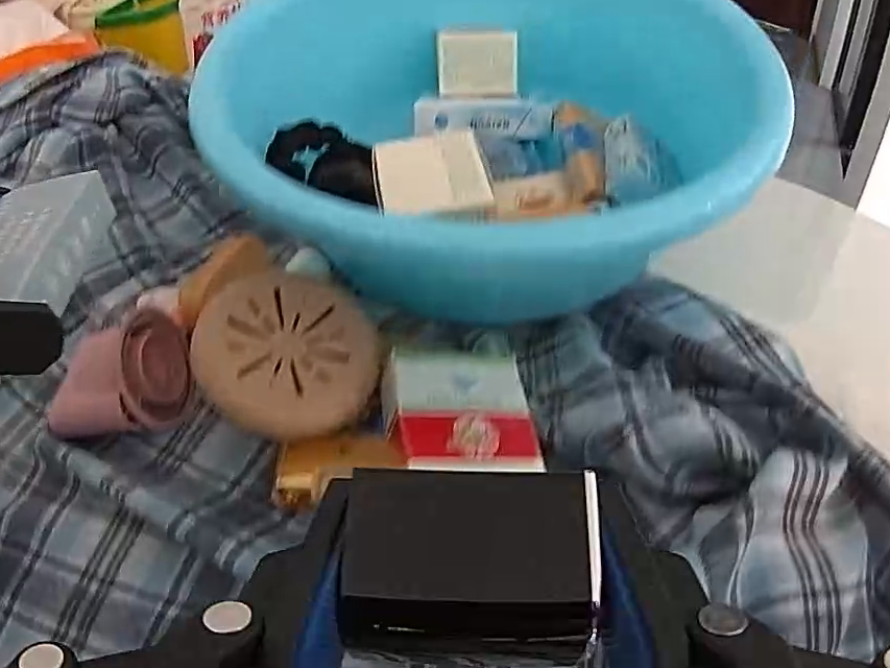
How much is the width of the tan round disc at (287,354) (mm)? 80
